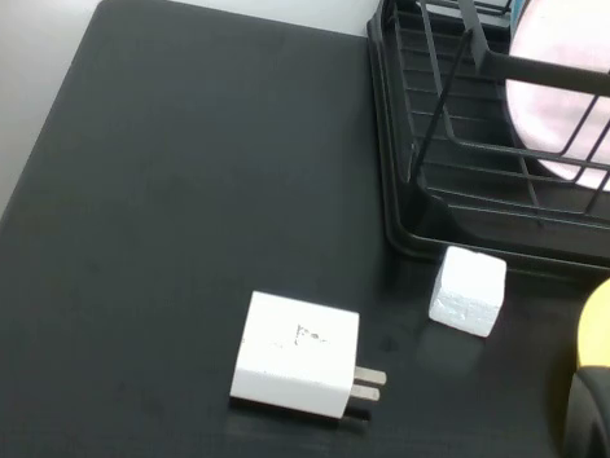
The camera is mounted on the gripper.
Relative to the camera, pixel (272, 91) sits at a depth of 58.9 cm.
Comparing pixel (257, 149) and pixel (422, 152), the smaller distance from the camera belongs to pixel (422, 152).
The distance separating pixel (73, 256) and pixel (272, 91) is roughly 23.0 cm.
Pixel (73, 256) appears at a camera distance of 41.9 cm.
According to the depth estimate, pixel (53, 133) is 49.8 cm from the camera.
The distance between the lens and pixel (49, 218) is 43.9 cm.
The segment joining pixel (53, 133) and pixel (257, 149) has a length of 12.9 cm.
